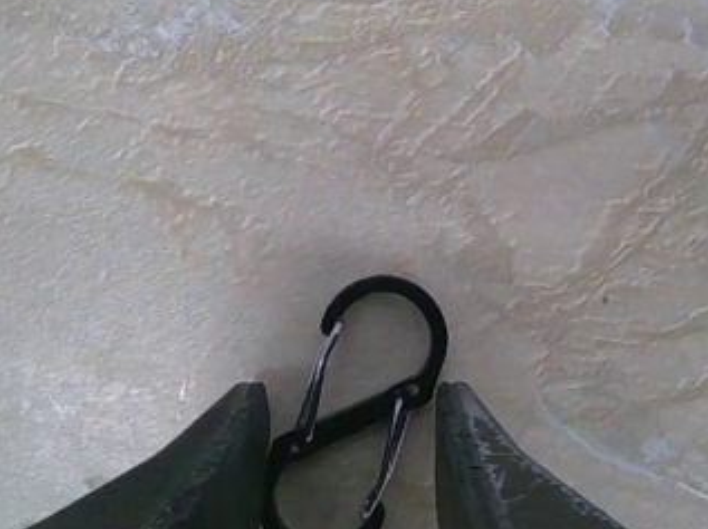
Euclidean distance the black clip at <356, 416> to the spot at <380, 135> = 5.0 cm
the bench at <10, 50> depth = 15.7 cm
the spot at <130, 61>–the bench at <10, 50> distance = 2.1 cm
measured depth of the spot at <425, 382> = 15.2 cm
Euclidean the spot at <499, 213>–the spot at <425, 382> = 3.3 cm
the spot at <622, 284> / the spot at <599, 253> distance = 0.7 cm
depth reading for the black clip at <356, 416> = 15.3 cm
